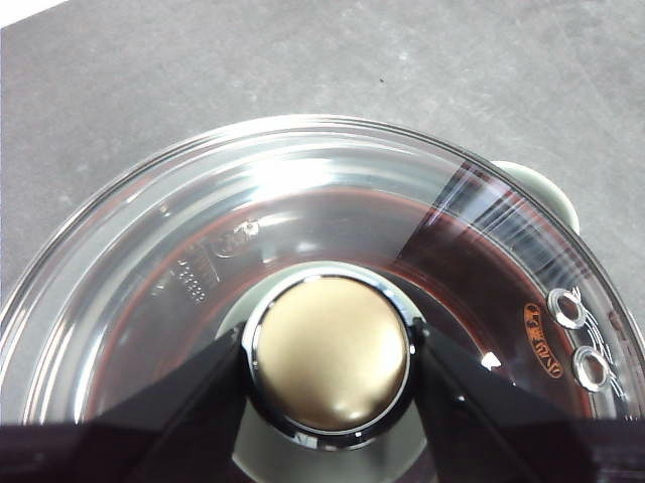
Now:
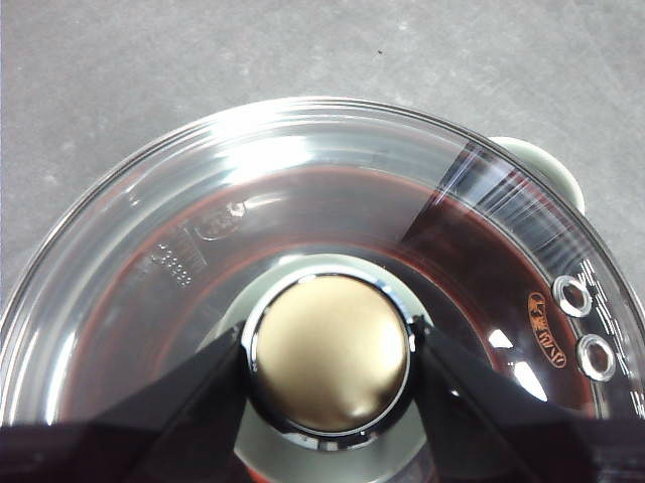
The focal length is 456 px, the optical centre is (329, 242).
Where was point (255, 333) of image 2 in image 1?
moved
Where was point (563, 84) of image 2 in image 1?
[557, 111]
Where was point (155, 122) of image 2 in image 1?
[167, 145]
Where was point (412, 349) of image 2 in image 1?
moved
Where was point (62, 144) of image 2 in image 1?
[78, 166]
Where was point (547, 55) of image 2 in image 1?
[541, 84]
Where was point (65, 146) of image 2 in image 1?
[80, 168]
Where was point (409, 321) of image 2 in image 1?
moved
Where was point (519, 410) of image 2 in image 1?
on the gripper
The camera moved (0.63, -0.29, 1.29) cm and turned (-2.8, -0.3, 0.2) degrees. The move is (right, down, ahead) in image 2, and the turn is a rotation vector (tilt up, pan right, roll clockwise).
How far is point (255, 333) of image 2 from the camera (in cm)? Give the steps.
Same point in image 1: it moved, so can't triangulate
Estimated depth ≈ 11.5 cm
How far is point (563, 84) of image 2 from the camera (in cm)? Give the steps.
Same point in image 1: (557, 111)
Lens distortion: small
With the camera's turn undone = (557, 111) rotated by (2.8, 0.3, -0.2) degrees = (563, 85)
Shift in y = 85 − 84 = 1 px, too small to triangulate
Estimated depth ≈ 41.4 cm
